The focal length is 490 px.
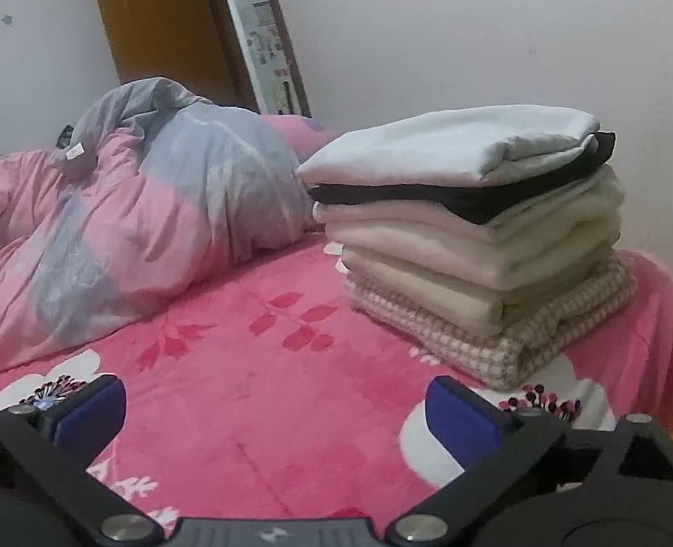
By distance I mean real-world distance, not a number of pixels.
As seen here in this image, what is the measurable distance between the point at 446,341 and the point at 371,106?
5.283 feet

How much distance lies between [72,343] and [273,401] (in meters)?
0.417

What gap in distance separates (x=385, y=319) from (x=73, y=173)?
0.737m

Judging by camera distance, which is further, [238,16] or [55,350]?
[238,16]

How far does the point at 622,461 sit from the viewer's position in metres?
0.069

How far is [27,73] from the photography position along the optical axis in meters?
2.175

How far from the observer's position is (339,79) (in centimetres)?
198.3

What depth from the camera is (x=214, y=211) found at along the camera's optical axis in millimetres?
801

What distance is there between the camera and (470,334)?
431 millimetres

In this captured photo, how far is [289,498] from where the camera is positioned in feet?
1.153

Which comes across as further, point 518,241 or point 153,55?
point 153,55

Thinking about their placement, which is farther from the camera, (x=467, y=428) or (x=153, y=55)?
(x=153, y=55)

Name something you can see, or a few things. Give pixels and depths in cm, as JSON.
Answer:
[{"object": "bed", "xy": [237, 361], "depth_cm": 58.3}]

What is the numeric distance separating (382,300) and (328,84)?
68.47 inches

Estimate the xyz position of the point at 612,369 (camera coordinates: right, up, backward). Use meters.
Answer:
(0.273, -0.094, -0.429)

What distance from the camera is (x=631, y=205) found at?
116.7cm

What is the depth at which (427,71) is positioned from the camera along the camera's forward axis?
5.186 feet

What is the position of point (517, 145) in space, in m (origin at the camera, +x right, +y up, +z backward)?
(0.143, 0.098, -0.364)
